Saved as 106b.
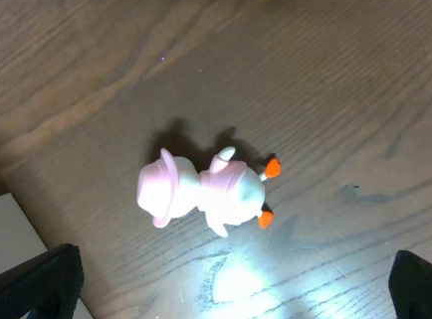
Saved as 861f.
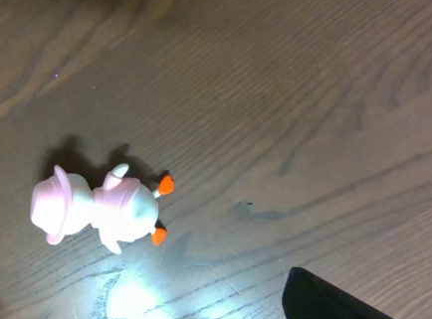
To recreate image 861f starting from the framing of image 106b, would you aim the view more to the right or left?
right
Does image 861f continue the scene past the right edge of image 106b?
yes
